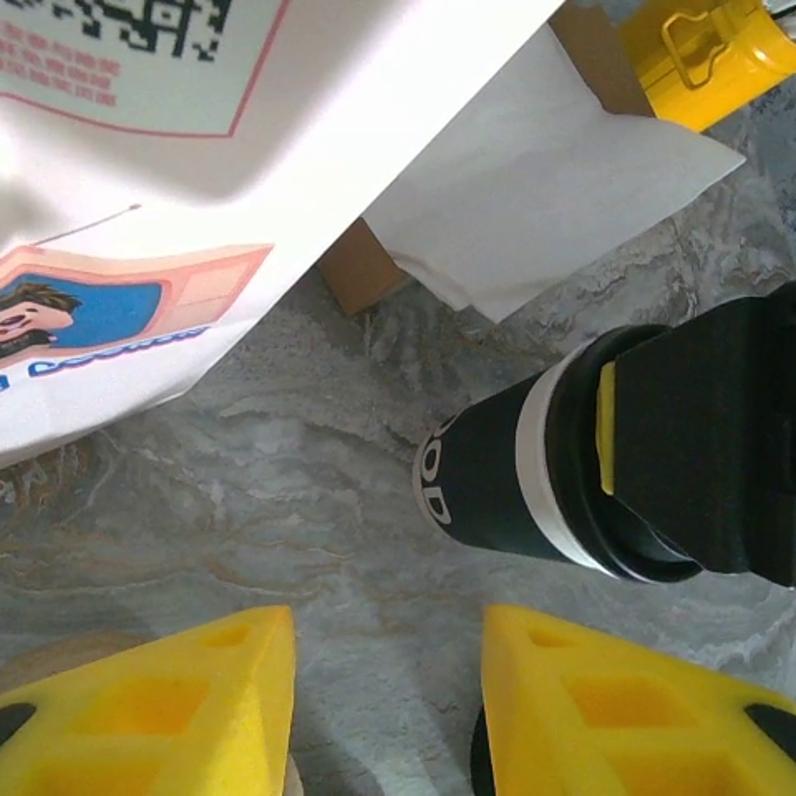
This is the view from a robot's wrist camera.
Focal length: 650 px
### I'm aiming for the takeout coffee at pixel (x=495, y=481): left or right from here?
Right

### I'm aiming for the yellow holder at pixel (x=718, y=50): left or right from here?
Right

### I'm aiming for the white paper bag at pixel (x=57, y=218): left or right from here?
Left

